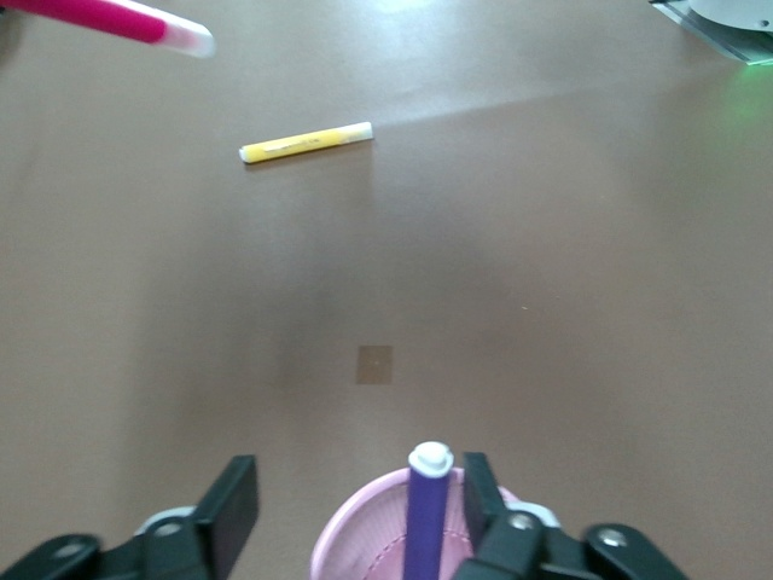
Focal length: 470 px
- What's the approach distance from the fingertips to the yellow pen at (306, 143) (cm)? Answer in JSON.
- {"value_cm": 32.3}
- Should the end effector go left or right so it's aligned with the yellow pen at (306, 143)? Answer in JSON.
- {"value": "left"}
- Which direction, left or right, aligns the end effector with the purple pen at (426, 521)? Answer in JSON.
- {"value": "right"}
